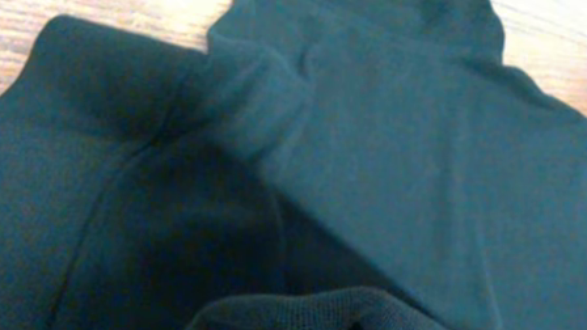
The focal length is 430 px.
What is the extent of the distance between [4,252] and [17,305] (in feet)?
0.067

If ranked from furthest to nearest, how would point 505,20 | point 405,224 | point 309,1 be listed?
point 505,20, point 309,1, point 405,224

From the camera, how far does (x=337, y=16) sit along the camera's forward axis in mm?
298

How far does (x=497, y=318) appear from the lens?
23.9 centimetres

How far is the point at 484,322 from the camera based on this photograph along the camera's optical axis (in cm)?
23.4

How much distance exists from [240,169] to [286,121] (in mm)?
44

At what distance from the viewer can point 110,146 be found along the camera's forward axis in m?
0.196

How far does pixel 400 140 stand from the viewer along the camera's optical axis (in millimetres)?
273

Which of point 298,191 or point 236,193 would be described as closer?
point 236,193

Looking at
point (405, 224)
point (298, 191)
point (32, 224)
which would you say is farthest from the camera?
point (405, 224)

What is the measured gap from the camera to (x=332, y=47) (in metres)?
0.283

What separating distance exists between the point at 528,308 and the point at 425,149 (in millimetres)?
120

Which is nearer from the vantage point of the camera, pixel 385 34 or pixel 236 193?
pixel 236 193

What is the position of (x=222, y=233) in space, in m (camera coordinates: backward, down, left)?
(-0.194, 0.031, 0.032)

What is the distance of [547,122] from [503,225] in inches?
5.00

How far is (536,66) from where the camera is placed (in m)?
0.378

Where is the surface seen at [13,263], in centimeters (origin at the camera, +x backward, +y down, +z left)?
(-16.2, 3.7, 10.4)

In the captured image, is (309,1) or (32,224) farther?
(309,1)

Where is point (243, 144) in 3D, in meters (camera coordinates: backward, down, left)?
(-0.218, -0.010, 0.025)

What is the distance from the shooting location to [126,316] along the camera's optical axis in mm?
168

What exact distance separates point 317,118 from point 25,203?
151 mm

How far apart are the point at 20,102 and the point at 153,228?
0.079 m

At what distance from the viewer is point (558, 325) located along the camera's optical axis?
0.844ft
